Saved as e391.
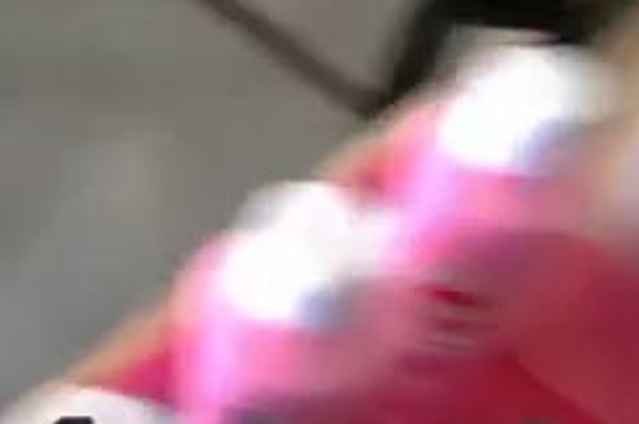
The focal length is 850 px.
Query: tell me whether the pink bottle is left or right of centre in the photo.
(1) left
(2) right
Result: (2)
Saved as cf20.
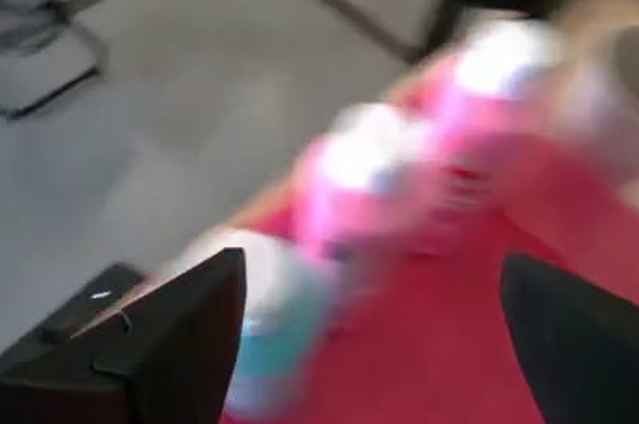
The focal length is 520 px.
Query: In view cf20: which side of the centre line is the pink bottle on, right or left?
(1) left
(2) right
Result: (2)
